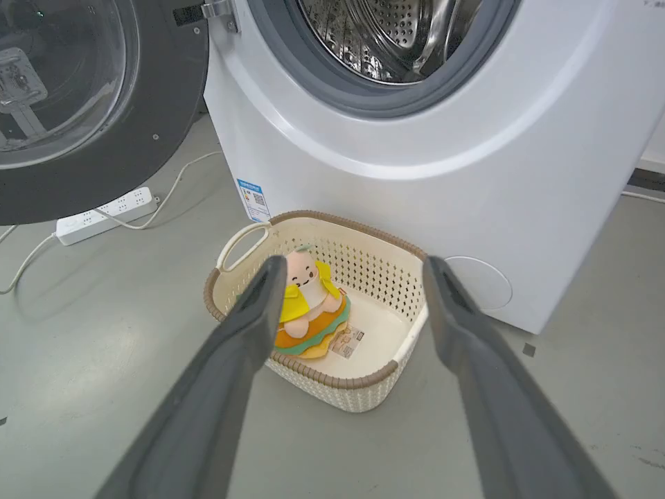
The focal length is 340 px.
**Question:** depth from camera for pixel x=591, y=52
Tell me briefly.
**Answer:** 25.8 centimeters, roughly.

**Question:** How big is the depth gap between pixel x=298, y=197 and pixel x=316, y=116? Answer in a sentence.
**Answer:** Pixel x=298, y=197 is 11.9 centimeters farther back.

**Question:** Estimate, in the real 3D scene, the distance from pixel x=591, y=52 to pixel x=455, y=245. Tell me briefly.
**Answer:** Straight line: 26.6 centimeters.

